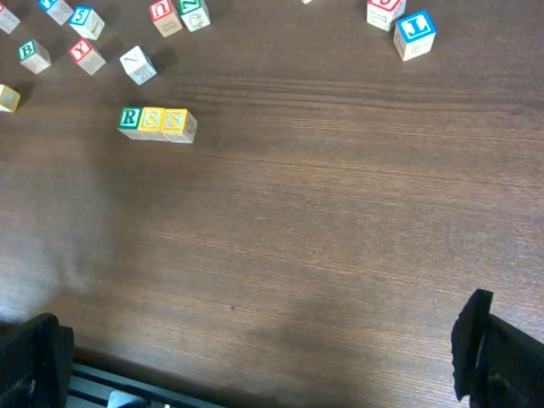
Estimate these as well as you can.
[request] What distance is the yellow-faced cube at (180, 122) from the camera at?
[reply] 42.8 cm
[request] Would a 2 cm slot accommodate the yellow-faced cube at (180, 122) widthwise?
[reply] no
